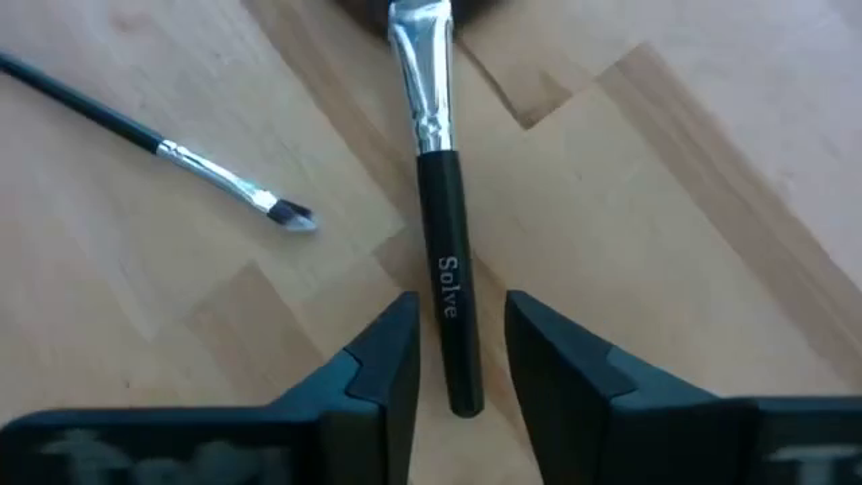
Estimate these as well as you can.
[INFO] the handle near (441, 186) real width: 10 mm
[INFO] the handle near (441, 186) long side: 68 mm
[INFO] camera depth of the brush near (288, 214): 124 mm
